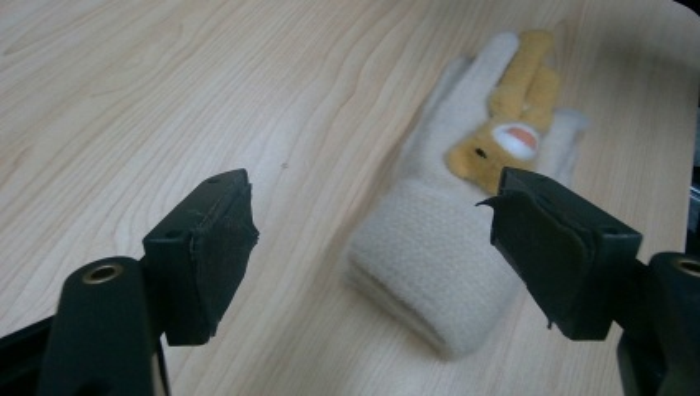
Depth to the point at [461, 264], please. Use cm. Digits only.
15.0
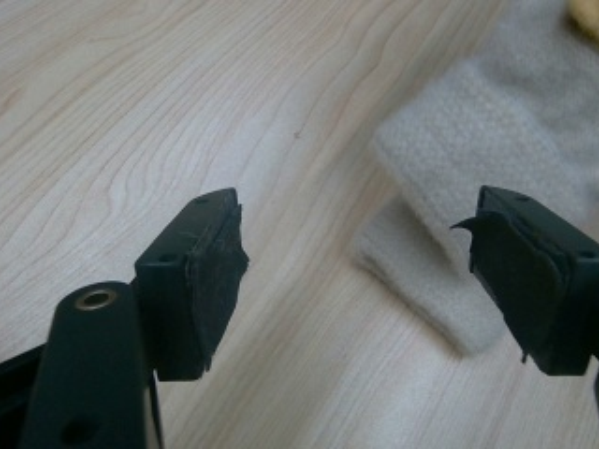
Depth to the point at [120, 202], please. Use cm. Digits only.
18.6
